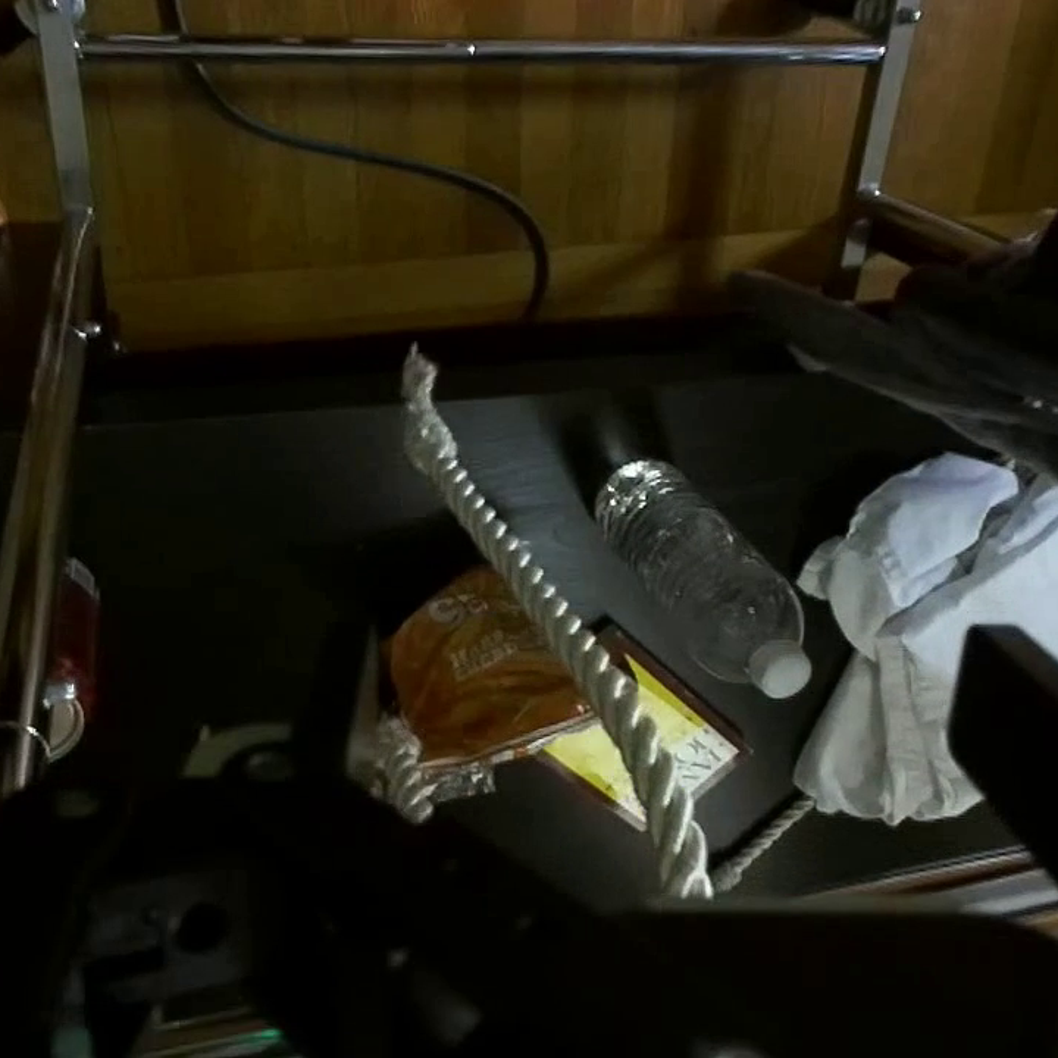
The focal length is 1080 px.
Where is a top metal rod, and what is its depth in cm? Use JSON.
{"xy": [127, 46], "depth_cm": 82.1}
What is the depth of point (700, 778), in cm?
81.5
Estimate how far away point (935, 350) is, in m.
0.633
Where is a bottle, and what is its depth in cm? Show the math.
Pixel: (707, 575)
Endpoints: (673, 614), (746, 542)
Apparent span = sqrt((746 - 673)^2 + (614 - 542)^2) = 103 px
True span: about 5.5 cm
Depth = focal length * true span / apparent span = 1080 * 5.5 / 103 = 57.7 cm
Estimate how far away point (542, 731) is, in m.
0.598
